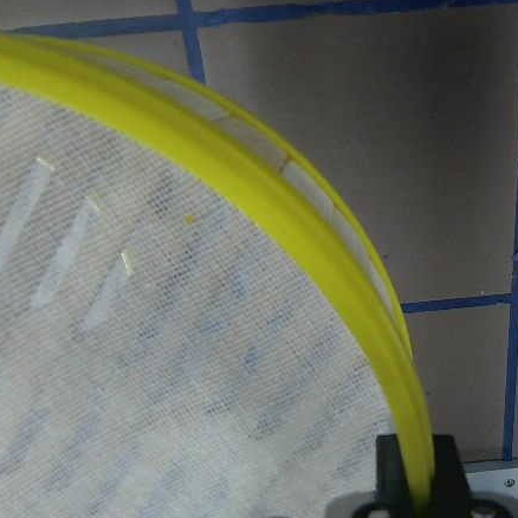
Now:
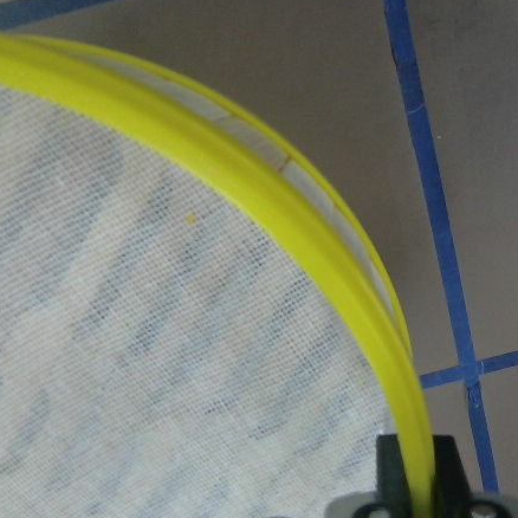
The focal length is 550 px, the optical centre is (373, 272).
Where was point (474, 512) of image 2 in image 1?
on the gripper
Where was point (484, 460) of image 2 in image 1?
hidden
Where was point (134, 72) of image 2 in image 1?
on the gripper
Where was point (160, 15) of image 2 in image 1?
hidden
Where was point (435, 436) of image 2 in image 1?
on the gripper
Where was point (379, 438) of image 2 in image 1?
moved
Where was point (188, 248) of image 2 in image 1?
moved
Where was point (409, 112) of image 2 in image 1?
hidden
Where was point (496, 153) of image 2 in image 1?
hidden
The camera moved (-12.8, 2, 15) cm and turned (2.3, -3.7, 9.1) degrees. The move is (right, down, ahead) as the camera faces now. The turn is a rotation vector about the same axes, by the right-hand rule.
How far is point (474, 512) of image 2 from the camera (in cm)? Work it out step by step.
Match in image 1: it moves with the camera, so can't triangulate
Depth ≈ 11.4 cm
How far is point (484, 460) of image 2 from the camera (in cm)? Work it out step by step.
Match in image 1: hidden, so can't triangulate
Depth ≈ 35.5 cm
